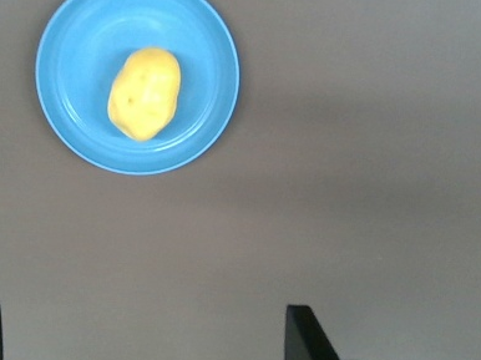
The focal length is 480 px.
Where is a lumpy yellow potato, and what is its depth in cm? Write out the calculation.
Position in the image: (142, 104)
Opposite edges: (125, 135), (167, 51)
Apparent size = sqrt((167 - 125)**2 + (135 - 51)**2) = 94 px
Actual size ~ 8.9 cm
Depth = focal length * actual size / apparent size = 480 * 8.9 / 94 = 45.4 cm
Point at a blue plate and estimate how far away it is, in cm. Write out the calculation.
Position in the image: (120, 14)
Opposite edges: (36, 74), (238, 74)
Apparent size = 238 - 36 = 202 px
Actual size ~ 19.9 cm
Depth = focal length * actual size / apparent size = 480 * 19.9 / 202 = 47.3 cm
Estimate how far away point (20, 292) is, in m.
0.57
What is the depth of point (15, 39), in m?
0.48
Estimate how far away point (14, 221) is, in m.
0.54
